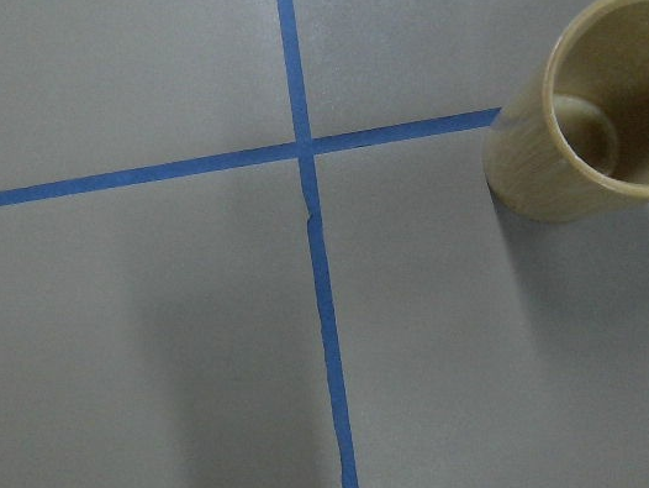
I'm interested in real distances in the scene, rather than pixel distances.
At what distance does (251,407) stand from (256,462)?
0.035m

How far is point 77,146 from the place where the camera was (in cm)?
37.2

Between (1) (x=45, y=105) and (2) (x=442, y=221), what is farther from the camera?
(1) (x=45, y=105)

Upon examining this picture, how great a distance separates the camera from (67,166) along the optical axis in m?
0.372

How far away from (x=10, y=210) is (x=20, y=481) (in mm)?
179

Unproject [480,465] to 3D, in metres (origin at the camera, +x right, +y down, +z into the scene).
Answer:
(0.094, 0.133, 0.343)

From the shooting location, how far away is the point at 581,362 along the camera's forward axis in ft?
1.111

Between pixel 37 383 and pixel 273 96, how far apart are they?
0.242 m

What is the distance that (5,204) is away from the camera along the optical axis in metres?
0.376

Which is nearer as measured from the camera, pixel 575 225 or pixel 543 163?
pixel 543 163

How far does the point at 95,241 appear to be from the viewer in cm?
37.0

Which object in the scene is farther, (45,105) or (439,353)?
(45,105)

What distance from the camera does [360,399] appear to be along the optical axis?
1.151 feet

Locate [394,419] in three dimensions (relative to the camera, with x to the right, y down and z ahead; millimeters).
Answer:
(43, 107, 349)

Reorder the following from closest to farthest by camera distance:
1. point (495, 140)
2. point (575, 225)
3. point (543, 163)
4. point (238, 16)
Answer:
point (543, 163), point (495, 140), point (575, 225), point (238, 16)

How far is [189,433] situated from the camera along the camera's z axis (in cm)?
36.1

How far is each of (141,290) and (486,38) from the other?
10.49 inches

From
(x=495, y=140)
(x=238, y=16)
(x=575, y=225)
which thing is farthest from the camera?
(x=238, y=16)

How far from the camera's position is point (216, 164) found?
363mm

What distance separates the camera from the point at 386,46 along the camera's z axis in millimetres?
355

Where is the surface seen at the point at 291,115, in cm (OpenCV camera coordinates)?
(-2.1, -8.1, 35.9)

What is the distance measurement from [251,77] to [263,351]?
6.83 inches

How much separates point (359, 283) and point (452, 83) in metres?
0.134
